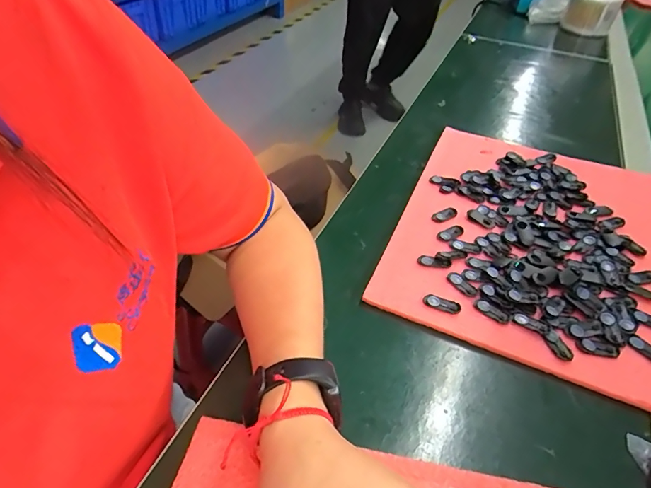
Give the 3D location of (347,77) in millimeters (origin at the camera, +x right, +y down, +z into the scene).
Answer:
(96, -739, 1885)

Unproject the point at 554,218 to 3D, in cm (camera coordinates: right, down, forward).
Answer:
(24.4, -2.7, 45.4)

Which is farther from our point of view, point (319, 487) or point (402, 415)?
point (402, 415)

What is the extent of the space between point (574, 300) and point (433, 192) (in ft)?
0.613

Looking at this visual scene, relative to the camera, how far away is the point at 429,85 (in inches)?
27.65

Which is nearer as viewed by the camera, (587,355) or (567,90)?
(587,355)

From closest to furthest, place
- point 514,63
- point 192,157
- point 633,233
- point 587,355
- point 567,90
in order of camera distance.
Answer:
point 192,157 → point 587,355 → point 633,233 → point 567,90 → point 514,63

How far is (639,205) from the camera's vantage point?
0.468m

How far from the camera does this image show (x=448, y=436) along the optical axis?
29.4 centimetres

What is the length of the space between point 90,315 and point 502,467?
0.266 metres

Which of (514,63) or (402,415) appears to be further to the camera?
(514,63)

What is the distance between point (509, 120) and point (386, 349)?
46.0 cm

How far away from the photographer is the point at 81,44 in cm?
19.9

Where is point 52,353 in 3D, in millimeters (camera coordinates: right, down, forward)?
(-123, 49, 191)

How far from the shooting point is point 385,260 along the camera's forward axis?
1.311 feet

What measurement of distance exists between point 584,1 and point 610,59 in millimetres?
203

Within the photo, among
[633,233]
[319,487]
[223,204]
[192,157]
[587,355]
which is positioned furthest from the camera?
[633,233]

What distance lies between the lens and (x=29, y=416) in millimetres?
184

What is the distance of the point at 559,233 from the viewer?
0.434 metres

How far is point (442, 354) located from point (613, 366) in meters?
0.129

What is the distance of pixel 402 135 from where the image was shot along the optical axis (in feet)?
1.946

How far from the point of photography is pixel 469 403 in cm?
31.0

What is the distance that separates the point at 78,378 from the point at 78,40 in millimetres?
159
